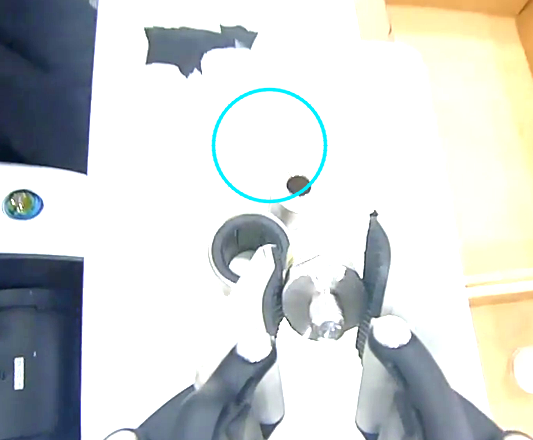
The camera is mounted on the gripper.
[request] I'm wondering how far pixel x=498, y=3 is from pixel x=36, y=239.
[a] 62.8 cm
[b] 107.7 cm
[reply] [a]
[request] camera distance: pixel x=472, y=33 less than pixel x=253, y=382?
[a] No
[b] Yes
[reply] [a]
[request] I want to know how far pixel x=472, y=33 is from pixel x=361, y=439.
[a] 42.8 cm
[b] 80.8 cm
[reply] [a]
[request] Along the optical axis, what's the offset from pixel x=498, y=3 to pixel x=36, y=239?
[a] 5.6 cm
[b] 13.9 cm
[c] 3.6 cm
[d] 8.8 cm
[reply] [b]
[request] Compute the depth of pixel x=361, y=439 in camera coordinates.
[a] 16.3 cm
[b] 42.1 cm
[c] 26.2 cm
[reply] [c]
